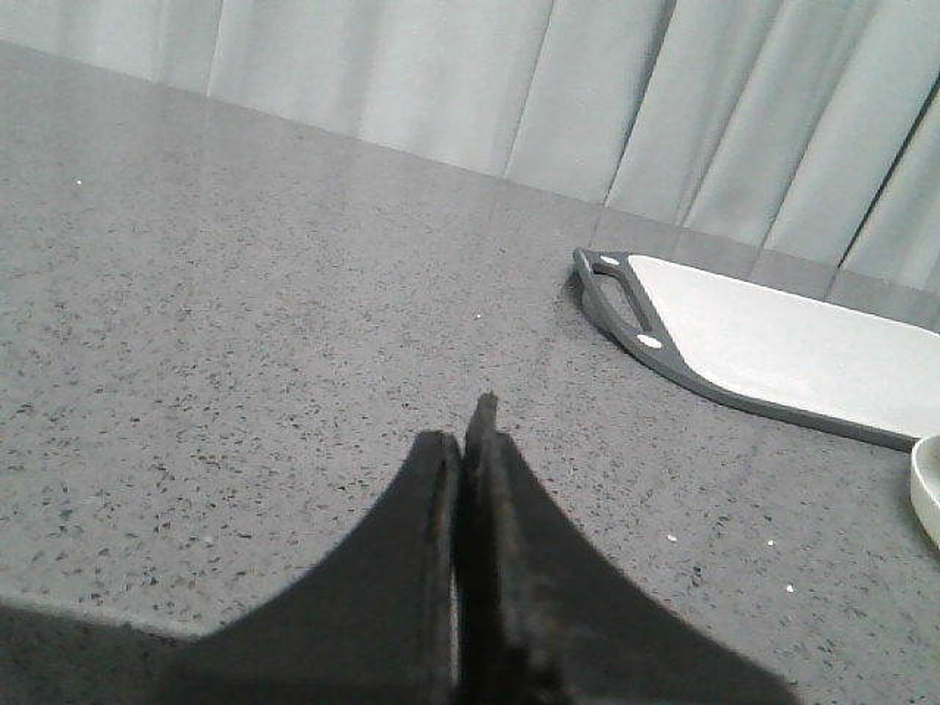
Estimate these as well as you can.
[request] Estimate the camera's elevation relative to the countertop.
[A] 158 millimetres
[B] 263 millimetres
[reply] [A] 158 millimetres
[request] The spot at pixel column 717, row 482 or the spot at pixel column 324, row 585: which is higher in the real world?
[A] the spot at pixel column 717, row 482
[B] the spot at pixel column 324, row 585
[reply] [B] the spot at pixel column 324, row 585
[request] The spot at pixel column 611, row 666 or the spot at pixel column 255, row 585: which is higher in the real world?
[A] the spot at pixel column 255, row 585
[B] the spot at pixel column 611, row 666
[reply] [B] the spot at pixel column 611, row 666
